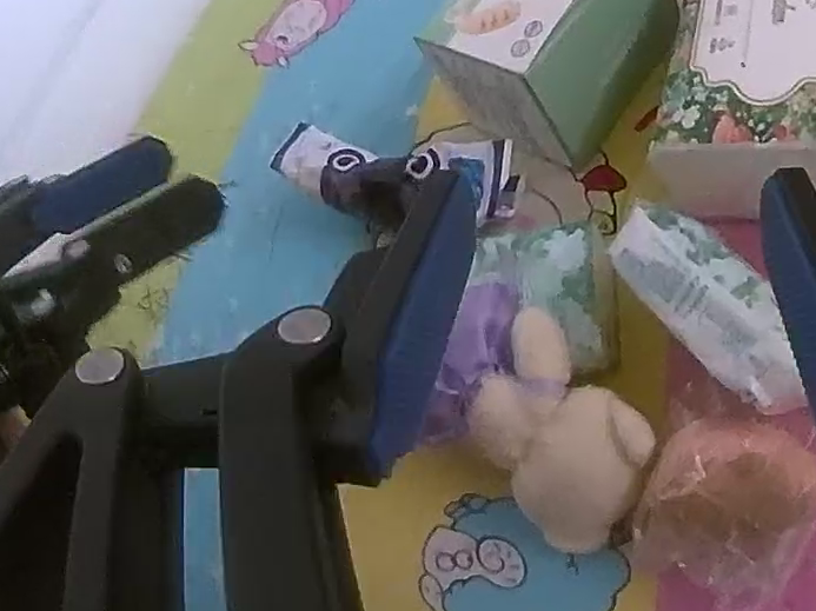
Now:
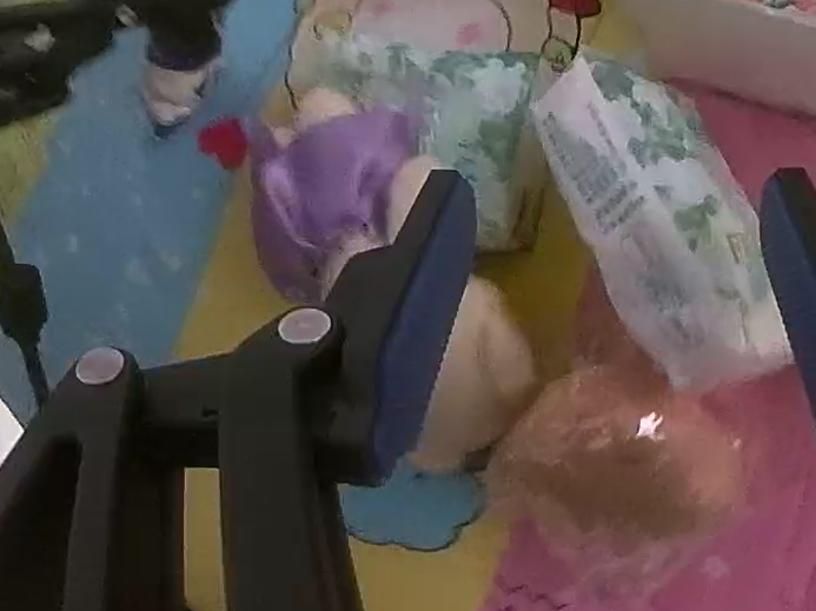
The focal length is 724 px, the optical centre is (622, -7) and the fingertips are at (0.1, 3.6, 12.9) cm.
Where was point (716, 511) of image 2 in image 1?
out of view
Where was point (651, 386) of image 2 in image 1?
[743, 416]
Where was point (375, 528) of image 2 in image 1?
out of view
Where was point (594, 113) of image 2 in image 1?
[656, 240]
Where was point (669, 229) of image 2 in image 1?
[730, 300]
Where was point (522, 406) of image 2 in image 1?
[649, 469]
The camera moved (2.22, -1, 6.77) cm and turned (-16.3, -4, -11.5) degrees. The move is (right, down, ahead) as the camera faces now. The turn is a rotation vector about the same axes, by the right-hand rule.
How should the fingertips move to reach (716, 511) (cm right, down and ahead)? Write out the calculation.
In image 1: out of view, so can't triangulate
Depth by eye: about 12.4 cm
Right of the camera: about 2.0 cm
Down from the camera: about 11.0 cm
From the fingertips = (right, down, depth) - fingertips = (2.0, 11.0, 12.4) - (0.1, 3.6, 12.9) = (1.9, 7.4, -0.5) cm
If I closed now, would that point be between the fingertips? no
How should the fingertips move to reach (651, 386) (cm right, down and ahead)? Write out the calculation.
In image 1: (743, 416)
Lens distortion: too large to triangulate
Depth by eye: about 13.8 cm
Right of the camera: about 0.6 cm
Down from the camera: about 8.4 cm
From the fingertips = (right, down, depth) - fingertips = (0.6, 8.4, 13.8) - (0.1, 3.6, 12.9) = (0.5, 4.8, 0.9) cm
If I closed now, would that point be between the fingertips? no
